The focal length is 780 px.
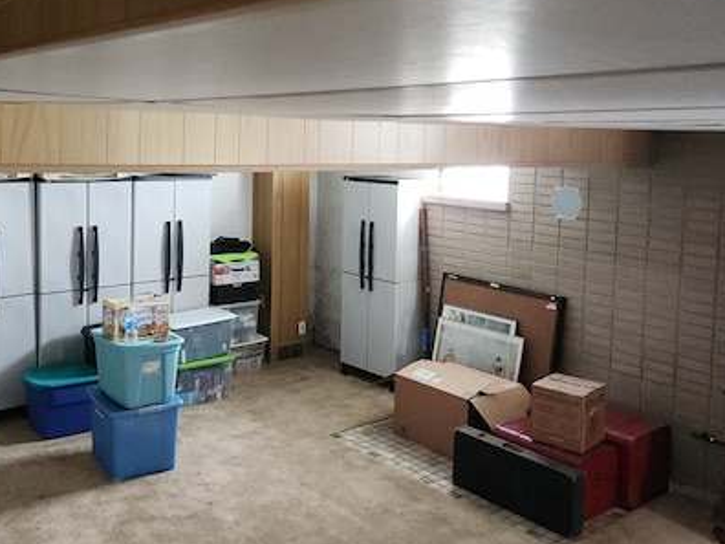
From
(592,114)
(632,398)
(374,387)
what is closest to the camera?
(592,114)

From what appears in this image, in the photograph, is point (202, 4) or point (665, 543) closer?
point (202, 4)

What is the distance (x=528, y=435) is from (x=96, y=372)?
9.63ft

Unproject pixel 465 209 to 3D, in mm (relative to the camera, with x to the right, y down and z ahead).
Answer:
(801, -486, 6063)

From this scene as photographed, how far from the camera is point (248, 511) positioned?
4402 mm

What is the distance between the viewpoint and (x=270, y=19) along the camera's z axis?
1.44ft

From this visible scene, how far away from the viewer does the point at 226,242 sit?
6.84 metres

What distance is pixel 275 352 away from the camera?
7.12 m

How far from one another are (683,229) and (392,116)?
10.9ft

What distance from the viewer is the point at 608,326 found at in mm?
5216

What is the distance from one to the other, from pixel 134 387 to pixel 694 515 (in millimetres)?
3288

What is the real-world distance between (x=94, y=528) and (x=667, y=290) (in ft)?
11.6

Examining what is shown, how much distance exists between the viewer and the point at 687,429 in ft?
15.8

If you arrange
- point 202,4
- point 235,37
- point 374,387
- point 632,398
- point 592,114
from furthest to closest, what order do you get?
point 374,387
point 632,398
point 592,114
point 235,37
point 202,4

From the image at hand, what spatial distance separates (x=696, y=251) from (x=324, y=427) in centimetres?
273

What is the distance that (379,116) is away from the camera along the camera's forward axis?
6.86 feet

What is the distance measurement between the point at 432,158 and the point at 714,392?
7.08ft

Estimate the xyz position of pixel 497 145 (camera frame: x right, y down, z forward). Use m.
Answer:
(0.79, -0.74, 4.55)

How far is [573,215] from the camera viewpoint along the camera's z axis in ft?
17.5

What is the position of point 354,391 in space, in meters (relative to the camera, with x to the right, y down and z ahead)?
(-0.07, 0.95, 6.40)

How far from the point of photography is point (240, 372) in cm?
673

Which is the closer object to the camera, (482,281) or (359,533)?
(359,533)

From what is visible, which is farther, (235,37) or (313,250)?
(313,250)
